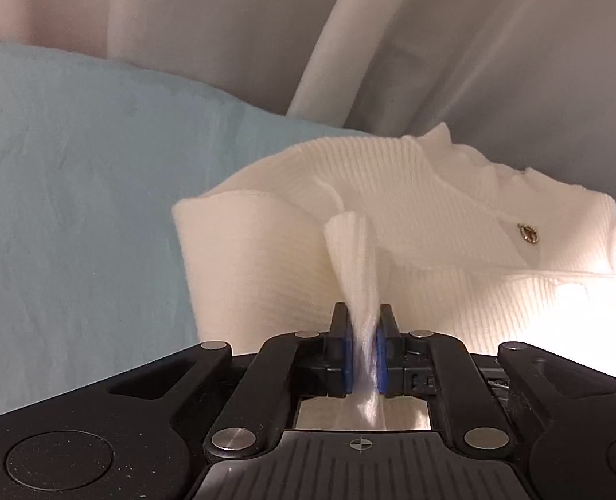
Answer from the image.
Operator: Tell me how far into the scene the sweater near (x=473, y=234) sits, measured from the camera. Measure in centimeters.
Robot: 25.2
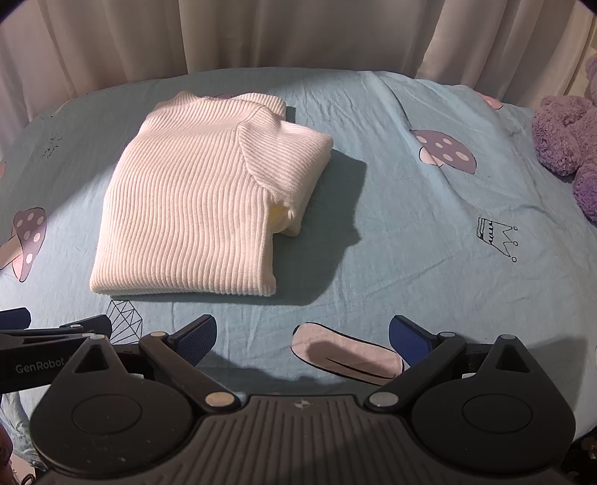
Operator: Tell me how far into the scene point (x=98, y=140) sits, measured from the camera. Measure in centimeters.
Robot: 33.5
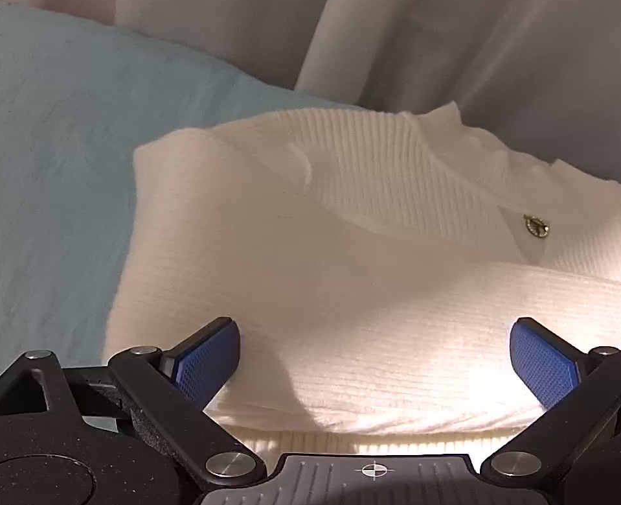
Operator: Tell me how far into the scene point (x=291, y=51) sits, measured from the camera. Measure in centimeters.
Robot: 36.5
